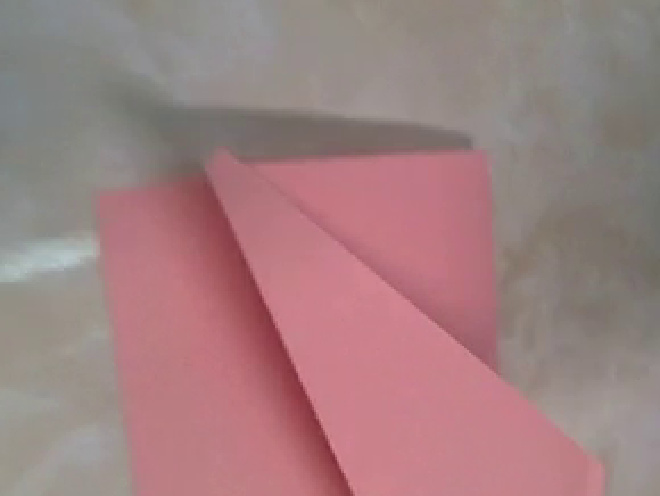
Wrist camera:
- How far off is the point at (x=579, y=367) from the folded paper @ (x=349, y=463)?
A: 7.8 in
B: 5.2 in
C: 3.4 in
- C
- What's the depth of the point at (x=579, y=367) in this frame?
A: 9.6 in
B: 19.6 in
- A
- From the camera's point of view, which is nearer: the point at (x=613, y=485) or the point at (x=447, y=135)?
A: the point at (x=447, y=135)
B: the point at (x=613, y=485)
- A
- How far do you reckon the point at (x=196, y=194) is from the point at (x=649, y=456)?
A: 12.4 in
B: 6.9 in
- B
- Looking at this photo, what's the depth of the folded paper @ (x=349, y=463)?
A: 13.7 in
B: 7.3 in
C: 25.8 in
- B
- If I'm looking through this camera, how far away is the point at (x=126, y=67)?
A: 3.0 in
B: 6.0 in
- B
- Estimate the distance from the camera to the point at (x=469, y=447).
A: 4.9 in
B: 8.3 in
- B
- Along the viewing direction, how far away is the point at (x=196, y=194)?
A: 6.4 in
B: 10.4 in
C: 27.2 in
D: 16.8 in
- A
